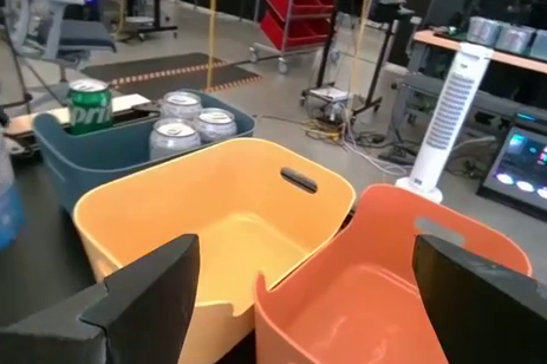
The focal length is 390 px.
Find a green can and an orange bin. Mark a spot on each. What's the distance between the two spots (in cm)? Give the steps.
Green can: pixel (90, 96), depth ~ 57.2 cm
Orange bin: pixel (347, 342), depth ~ 40.2 cm
Gap in the image plane ~ 45.9 cm
Depth gap = 57.2 - 40.2 = 17.0 cm
Distance = sqrt(gap in the image plane**2 + depth gap**2) = sqrt(45.9**2 + 17.0**2) = 48.9 cm
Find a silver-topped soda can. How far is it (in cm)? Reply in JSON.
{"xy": [215, 119], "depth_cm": 54.2}
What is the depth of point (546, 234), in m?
2.121
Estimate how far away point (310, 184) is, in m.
0.482
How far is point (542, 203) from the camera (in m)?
2.246
